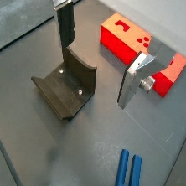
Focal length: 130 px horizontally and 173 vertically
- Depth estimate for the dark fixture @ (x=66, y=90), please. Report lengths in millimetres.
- The dark fixture @ (x=66, y=90) sits about 336 millimetres away.
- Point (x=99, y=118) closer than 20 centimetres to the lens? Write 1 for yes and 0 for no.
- 0
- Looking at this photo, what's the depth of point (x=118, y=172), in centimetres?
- The camera is 25.8 centimetres from point (x=118, y=172).
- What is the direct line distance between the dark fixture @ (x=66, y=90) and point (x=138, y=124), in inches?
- They're about 7.4 inches apart.
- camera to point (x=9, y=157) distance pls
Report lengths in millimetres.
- 264 millimetres, roughly.
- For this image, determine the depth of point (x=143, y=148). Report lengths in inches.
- 11.4 inches or so.
